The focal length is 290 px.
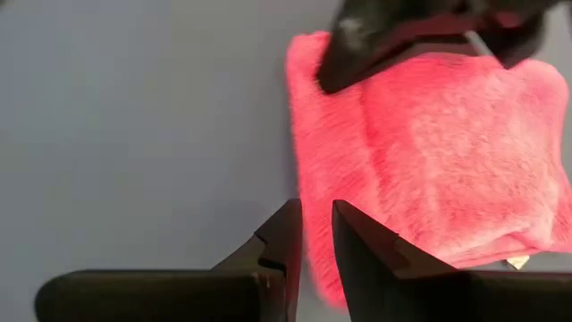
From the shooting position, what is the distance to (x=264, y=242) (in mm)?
70

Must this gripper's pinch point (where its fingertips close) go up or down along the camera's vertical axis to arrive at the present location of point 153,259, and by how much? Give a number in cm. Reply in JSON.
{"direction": "down", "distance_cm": 2.8}

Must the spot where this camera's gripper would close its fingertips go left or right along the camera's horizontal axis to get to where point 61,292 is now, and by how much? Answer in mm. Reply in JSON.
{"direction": "left", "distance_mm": 38}

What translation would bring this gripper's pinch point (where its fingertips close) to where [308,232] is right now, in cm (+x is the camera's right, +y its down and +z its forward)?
(0.2, 1.9, 4.8)

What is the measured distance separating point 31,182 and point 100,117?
0.134 ft

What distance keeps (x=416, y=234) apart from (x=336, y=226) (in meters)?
0.092

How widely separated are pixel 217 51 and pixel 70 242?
0.401 feet

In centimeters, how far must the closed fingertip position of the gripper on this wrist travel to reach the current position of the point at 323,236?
5.3

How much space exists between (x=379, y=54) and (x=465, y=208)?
0.344 ft

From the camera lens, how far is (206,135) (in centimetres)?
15.7

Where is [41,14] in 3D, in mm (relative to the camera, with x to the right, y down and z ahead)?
(-121, -73, 142)

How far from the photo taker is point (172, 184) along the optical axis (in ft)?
0.483

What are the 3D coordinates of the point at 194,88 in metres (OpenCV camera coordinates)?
(-0.051, -0.041, 0.160)

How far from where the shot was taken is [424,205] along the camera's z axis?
168mm

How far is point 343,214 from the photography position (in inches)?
3.48

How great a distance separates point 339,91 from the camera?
0.572ft

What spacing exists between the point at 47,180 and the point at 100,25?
3.27 inches

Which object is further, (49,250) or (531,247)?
(531,247)

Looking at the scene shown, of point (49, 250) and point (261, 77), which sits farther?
point (261, 77)

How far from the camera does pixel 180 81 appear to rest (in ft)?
0.519

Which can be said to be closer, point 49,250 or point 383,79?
point 49,250

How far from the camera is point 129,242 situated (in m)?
0.136

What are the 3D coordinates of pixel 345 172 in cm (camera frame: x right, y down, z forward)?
(3.4, 0.6, 16.7)

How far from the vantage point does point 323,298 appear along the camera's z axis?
0.521ft

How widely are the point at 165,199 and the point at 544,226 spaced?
0.225 metres
